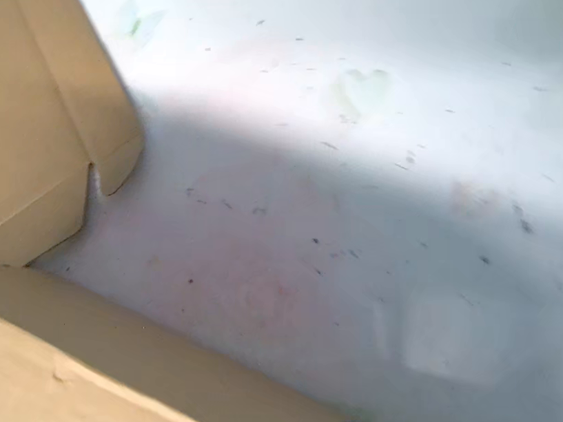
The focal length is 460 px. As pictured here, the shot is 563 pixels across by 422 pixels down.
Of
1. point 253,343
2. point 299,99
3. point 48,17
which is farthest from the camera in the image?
point 48,17

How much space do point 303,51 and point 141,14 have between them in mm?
144

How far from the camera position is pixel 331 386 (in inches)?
12.72

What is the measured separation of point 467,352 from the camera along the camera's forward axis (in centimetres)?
31.9

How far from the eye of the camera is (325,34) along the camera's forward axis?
0.361 m

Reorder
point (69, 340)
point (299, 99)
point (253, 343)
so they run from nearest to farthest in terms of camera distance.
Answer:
point (69, 340) → point (253, 343) → point (299, 99)

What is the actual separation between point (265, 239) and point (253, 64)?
13.0 centimetres

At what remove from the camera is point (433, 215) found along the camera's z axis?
1.094 feet

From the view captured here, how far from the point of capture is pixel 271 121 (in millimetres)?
355

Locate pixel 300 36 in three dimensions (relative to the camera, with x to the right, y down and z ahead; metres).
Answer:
(0.013, -0.128, 0.363)

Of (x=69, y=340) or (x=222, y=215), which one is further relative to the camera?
(x=222, y=215)

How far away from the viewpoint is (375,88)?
0.351m

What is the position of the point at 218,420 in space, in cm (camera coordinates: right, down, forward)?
(-2.6, 7.5, 18.2)

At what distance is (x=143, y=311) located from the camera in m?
0.342

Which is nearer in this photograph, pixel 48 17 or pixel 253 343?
pixel 253 343

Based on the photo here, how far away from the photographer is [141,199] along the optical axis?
0.356 m

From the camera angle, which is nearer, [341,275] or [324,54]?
[341,275]

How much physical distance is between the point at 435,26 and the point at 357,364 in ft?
0.759

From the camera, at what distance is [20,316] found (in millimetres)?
195

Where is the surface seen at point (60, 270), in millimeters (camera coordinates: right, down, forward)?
(-177, 45, 354)

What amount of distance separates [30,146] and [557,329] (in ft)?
1.317

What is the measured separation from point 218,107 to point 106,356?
0.214 meters

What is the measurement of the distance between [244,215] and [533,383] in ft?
0.670
